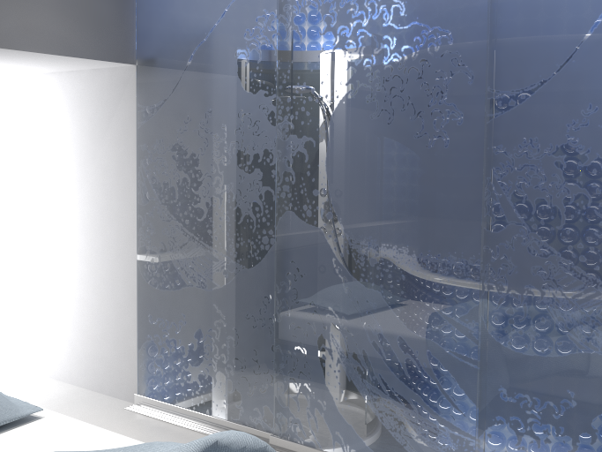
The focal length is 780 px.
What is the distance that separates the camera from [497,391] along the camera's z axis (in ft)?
10.7

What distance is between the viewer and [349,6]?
140 inches

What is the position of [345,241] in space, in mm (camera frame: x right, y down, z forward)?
(207, 71, 3661)

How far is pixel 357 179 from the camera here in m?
3.60

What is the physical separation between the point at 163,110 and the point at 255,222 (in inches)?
34.5

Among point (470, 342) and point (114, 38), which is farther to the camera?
point (114, 38)

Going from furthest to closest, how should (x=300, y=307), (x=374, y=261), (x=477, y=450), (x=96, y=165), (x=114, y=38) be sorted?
(x=96, y=165) > (x=114, y=38) > (x=300, y=307) > (x=374, y=261) > (x=477, y=450)

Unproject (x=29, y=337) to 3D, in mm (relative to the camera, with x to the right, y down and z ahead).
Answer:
(-1838, 756, 5203)

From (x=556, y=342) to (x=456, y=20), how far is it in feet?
4.44

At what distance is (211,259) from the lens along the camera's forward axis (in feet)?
13.7

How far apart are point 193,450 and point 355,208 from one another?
1.53 meters

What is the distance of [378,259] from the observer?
357 centimetres

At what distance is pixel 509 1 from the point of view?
312cm

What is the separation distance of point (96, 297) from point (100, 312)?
0.34 ft

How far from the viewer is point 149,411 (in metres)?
4.49

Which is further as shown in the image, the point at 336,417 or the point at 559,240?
the point at 336,417

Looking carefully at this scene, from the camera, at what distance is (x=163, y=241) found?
4.38 metres

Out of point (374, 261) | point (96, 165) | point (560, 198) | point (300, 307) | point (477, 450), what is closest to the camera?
point (560, 198)

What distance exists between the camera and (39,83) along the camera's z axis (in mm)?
4955

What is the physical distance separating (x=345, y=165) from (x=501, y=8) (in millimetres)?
966

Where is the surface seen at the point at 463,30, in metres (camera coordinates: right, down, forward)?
(0.67, -0.81, 3.26)

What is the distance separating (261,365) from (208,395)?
432mm

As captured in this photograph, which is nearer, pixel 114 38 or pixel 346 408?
pixel 346 408
